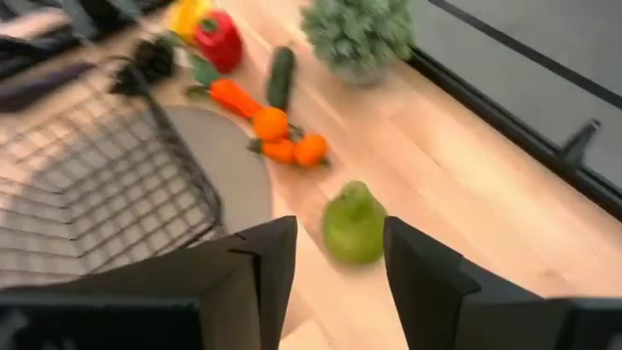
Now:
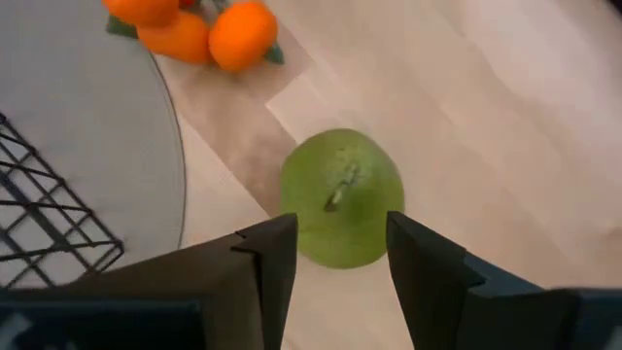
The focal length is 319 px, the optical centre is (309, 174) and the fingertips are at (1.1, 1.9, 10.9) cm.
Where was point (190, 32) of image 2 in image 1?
[287, 146]
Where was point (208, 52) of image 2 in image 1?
[293, 158]
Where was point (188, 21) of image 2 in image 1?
[287, 142]
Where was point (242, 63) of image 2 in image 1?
[310, 162]
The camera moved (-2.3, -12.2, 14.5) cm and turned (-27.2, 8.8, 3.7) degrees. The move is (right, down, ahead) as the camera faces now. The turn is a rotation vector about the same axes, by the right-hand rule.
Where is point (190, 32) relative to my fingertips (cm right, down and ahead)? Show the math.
Match in image 1: (287, 146)
Lens distortion: small
Without the rotation = (287, 146) rotated by (27.2, -8.8, -3.7) degrees = (219, -27)
Parallax in y = -27 − 32 = -59 px
Pixels from centre = -27 − 174 = -201 px
Depth = (focal length × move down − pixels from centre × move ahead) / parallax = (319 × (-12.2) − (-201) × 14.5) / (-59) = (-3891.8 − (-2914.5)) / (-59) = -977.3 / (-59) = 16.6 cm
Right of the camera = (x − centre x) × depth / focal length = (190 − 309) × 16.6 / 319 = -6.2 cm
Down from the camera = (y − centre y) × depth / focal length = (32 − 174) × 16.6 / 319 = -7.4 cm
From the fingertips = (right, down, depth) − fingertips = (-6.2, -7.4, 16.6) − (1.1, 1.9, 10.9) = (-7.3, -9.3, 5.7) cm
Between the fingers? no
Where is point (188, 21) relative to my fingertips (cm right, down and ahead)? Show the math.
Match in image 1: (287, 142)
Lens distortion: small
Without the rotation = (287, 142) rotated by (27.2, -8.8, -3.7) degrees = (219, -32)
Parallax in y = -32 − 21 = -53 px
Pixels from centre = -32 − 174 = -206 px
Depth = (focal length × move down − pixels from centre × move ahead) / parallax = (319 × (-12.2) − (-206) × 14.5) / (-53) = (-3891.8 − (-2987)) / (-53) = -904.8 / (-53) = 17.1 cm
Right of the camera = (x − centre x) × depth / focal length = (188 − 309) × 17.1 / 319 = -6.5 cm
Down from the camera = (y − centre y) × depth / focal length = (21 − 174) × 17.1 / 319 = -8.2 cm
From the fingertips = (right, down, depth) − fingertips = (-6.5, -8.2, 17.1) − (1.1, 1.9, 10.9) = (-7.6, -10.1, 6.2) cm
Between the fingers? no
